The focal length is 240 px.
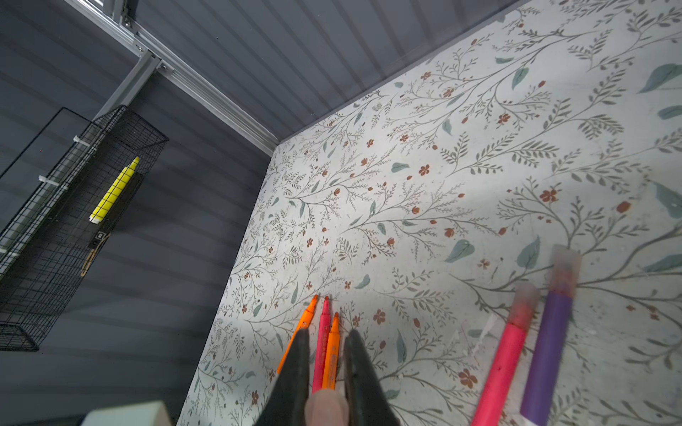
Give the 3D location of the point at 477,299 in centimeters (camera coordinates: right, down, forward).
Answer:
(14.8, 8.5, 23.6)

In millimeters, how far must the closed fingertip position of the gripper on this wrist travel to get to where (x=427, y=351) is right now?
205

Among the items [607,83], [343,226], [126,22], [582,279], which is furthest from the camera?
[126,22]

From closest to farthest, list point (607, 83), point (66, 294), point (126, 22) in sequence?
1. point (607, 83)
2. point (66, 294)
3. point (126, 22)

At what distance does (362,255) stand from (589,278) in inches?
9.12

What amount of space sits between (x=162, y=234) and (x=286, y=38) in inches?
20.13

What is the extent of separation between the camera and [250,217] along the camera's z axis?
0.687 m

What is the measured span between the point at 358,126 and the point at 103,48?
1.987 feet

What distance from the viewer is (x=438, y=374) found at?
232 millimetres

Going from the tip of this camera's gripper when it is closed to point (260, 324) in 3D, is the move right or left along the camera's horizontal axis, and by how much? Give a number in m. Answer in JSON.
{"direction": "left", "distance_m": 0.127}

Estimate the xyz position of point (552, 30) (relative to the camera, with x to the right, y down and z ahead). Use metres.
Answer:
(0.284, -0.210, 0.302)

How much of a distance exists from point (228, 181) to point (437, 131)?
0.578 meters

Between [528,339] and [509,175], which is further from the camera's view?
[509,175]

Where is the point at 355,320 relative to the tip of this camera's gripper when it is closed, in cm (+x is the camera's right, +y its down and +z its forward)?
(3.7, 9.0, 22.5)

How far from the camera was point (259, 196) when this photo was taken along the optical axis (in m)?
0.705

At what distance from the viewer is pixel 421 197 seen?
331 millimetres

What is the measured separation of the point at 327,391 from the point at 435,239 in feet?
0.864

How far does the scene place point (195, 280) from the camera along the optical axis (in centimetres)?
60.7

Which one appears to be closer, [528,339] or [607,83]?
[528,339]

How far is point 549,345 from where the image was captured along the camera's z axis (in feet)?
0.600

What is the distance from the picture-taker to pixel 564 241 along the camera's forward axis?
21.2 cm

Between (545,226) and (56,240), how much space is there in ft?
2.462

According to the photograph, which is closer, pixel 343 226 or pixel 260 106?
pixel 343 226

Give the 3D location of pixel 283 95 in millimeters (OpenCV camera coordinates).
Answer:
(-123, -291, 660)

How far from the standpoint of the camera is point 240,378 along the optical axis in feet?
1.391

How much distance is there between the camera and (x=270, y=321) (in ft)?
1.431

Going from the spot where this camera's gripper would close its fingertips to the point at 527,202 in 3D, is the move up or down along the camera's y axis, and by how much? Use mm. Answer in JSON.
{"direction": "up", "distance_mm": 56}
